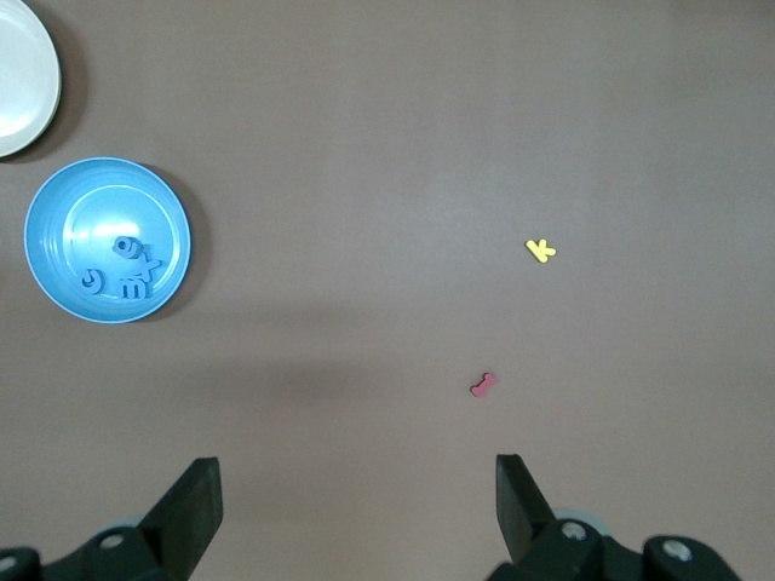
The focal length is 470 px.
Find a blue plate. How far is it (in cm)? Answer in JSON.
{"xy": [105, 229], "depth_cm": 57.5}
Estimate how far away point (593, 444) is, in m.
0.603
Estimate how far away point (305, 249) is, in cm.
58.3
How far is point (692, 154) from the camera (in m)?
0.578
